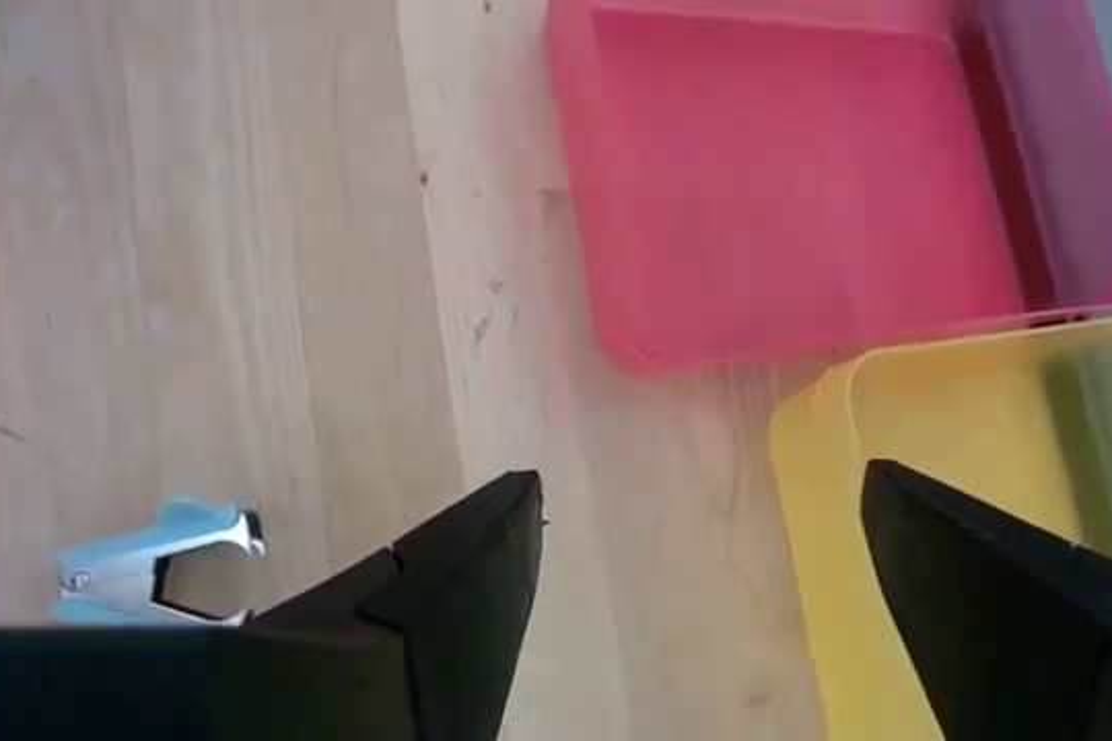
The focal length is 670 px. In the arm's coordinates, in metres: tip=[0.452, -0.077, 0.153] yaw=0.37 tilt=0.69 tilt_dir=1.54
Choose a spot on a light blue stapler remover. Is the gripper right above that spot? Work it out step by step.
Light blue stapler remover: at (110, 569)
Going straight down, the gripper lands at: (539, 527)
Gap right in the image ≈ -0.128 m
Gap up in the image ≈ -0.016 m
Image right, in the arm's axes = (cos(yaw), sin(yaw)) = (cos(0.37), sin(0.37)) = (0.932, 0.362)
Image up, in the arm's axes = (-sin(yaw), cos(yaw)) = (-0.362, 0.932)
Move = gap right × image right + gap up × image up = -0.128 × (0.932, 0.362) + (-0.016) × (-0.362, 0.932) = (-0.114, -0.061) m
Goal = tip + move = (0.452, -0.077) + (-0.114, -0.061) = (0.338, -0.138) m
Length of the move = √((-0.114)² + (-0.061)²) = 0.129 m
Lined up (within 0.02 m)? 0.129 ≥ 0.02, so no
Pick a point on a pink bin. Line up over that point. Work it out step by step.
Pink bin: at (855, 186)
Going straight down, the gripper lands at: (539, 527)
Gap right in the image ≈ 0.150 m
Gap up in the image ≈ 0.167 m
Image right, in the arm's axes = (cos(yaw), sin(yaw)) = (cos(0.37), sin(0.37)) = (0.932, 0.362)
Image up, in the arm's axes = (-sin(yaw), cos(yaw)) = (-0.362, 0.932)
Move = gap right × image right + gap up × image up = 0.150 × (0.932, 0.362) + 0.167 × (-0.362, 0.932) = (0.079, 0.210) m
Goal = tip + move = (0.452, -0.077) + (0.079, 0.210) = (0.531, 0.133) m
Length of the move = √(0.079² + 0.210²) = 0.224 m
Already lined up (within 0.02 m)? 0.224 ≥ 0.02, so no
